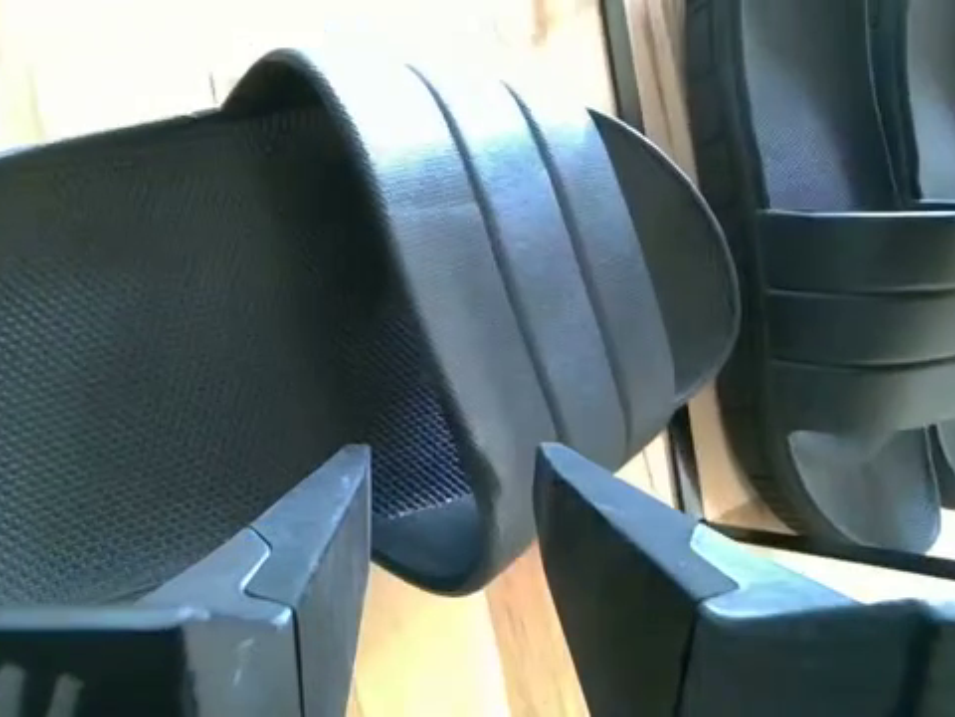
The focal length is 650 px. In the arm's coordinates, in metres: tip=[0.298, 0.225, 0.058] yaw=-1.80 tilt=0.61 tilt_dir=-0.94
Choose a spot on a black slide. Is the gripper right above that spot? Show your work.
Black slide: pixel (876, 281)
Spot straight below the gripper: (462, 468)
Offset right in the image ≈ 0.171 m
Offset up in the image ≈ 0.052 m
Image right, in the arm's axes = (cos(yaw), sin(yaw)) = (cos(-1.80), sin(-1.80)) = (-0.227, -0.974)
Image up, in the arm's axes = (-sin(yaw), cos(yaw)) = (0.974, -0.227)
Move = offset right × image right + offset up × image up = 0.171 × (-0.227, -0.974) + 0.052 × (0.974, -0.227) = (0.012, -0.178) m
Target = tip + move = (0.298, 0.225) + (0.012, -0.178) = (0.310, 0.047) m
Distance to move = √(0.012² + (-0.178)²) = 0.178 m
Lined up (within 0.02 m)? 0.178 ≥ 0.02, so no
